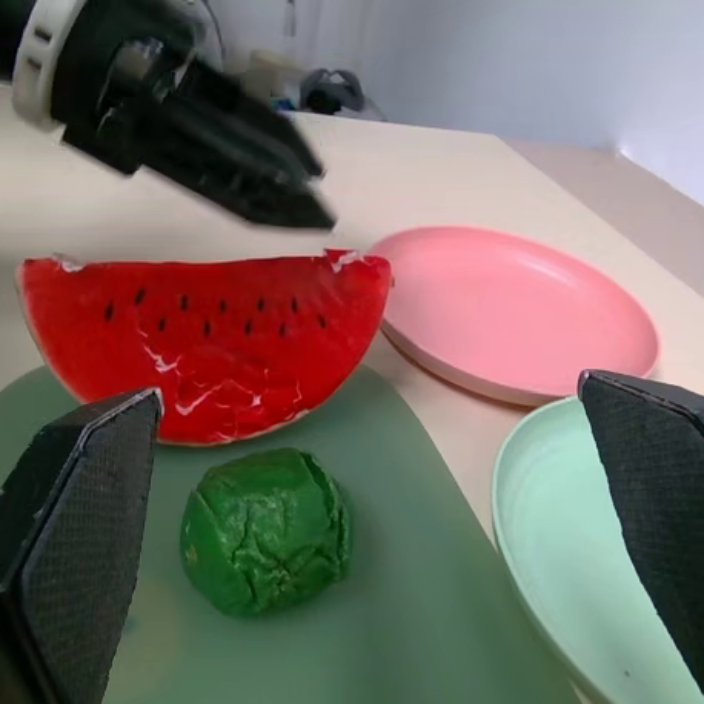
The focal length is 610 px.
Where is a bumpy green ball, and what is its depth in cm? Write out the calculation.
Pixel: (266, 517)
Edges: (183, 561), (344, 504)
Size in the image = √((344 − 183)² + (561 − 504)²) = 171 px
Real size ≈ 5.6 cm
Distance = focal length × real size ÷ size in the image = 610 × 5.6 ÷ 171 = 20.0 cm
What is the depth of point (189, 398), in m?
0.258
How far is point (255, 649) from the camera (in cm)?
20.6
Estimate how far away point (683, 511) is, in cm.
7.4
